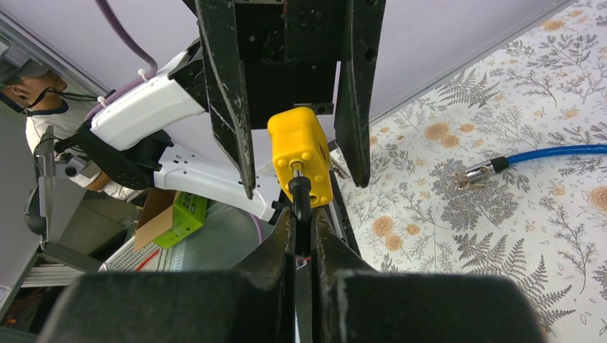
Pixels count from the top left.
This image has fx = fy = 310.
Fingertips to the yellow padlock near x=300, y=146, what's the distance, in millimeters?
32
